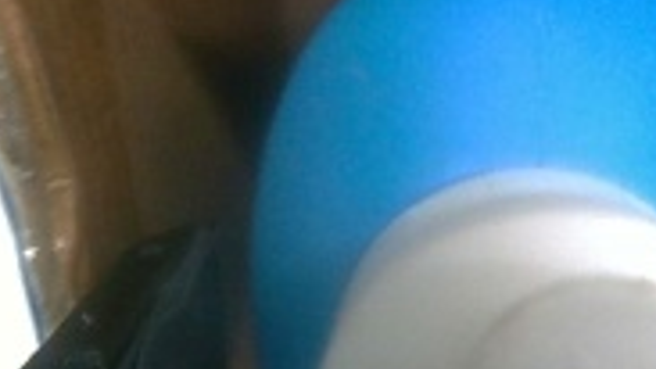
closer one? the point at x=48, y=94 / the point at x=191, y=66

the point at x=48, y=94

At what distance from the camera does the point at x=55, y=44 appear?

3.4 inches

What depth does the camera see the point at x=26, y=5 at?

3.2 inches

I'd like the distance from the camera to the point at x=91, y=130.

3.7 inches

